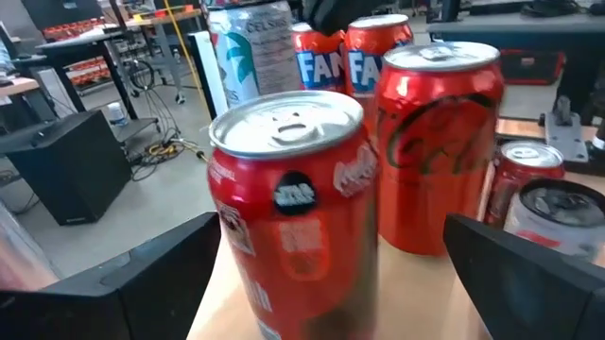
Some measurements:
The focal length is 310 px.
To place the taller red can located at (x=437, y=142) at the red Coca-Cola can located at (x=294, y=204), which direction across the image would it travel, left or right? Left
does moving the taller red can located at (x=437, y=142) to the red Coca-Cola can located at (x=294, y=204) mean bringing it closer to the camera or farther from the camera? Closer
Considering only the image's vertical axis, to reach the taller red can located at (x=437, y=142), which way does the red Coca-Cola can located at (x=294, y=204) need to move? Up
